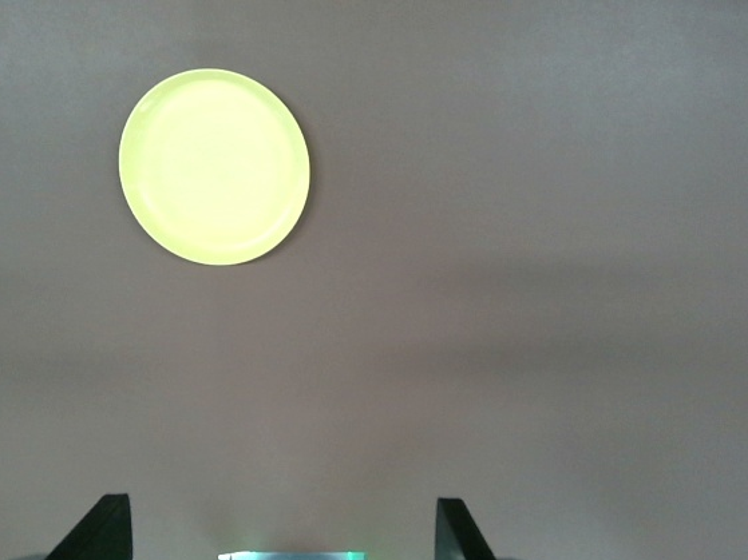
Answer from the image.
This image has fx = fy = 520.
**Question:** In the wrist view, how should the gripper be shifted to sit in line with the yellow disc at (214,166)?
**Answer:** 0.093 metres to the left and 0.173 metres up to line up with the yellow disc at (214,166).

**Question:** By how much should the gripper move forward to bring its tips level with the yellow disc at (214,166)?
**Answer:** About 0.372 metres along the axis.

